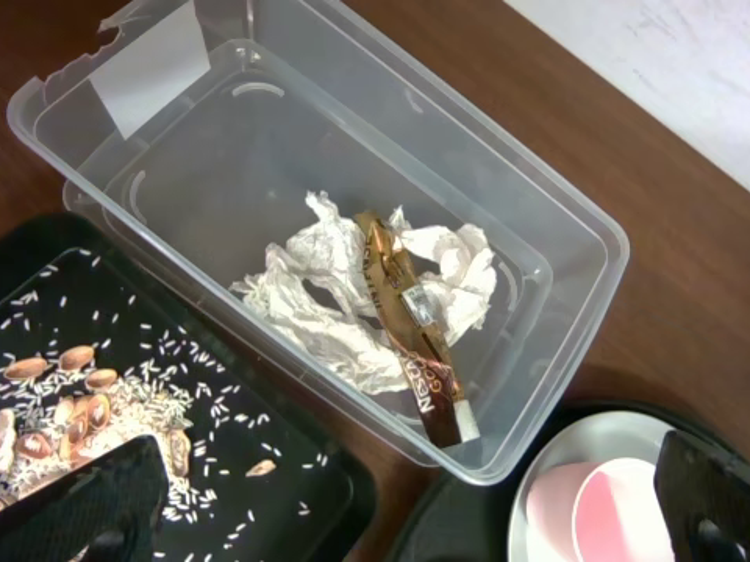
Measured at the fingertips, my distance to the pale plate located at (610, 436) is 13 inches.
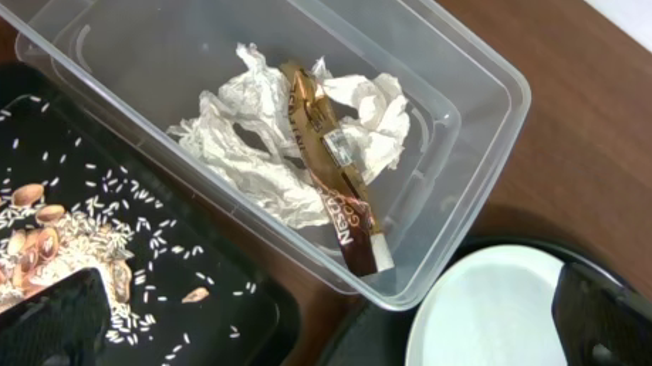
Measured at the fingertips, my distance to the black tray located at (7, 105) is 13 inches.
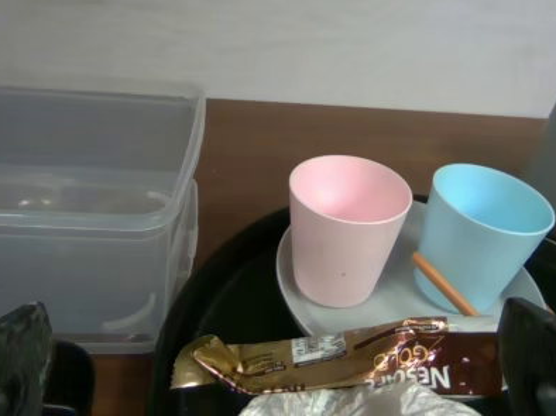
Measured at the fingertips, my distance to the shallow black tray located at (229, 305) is 9 inches.
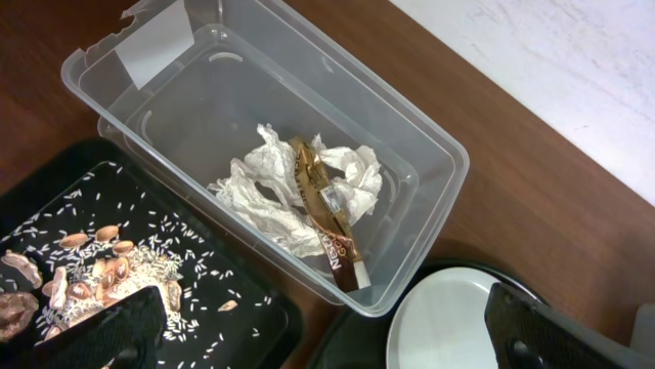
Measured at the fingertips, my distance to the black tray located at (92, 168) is 13 inches.
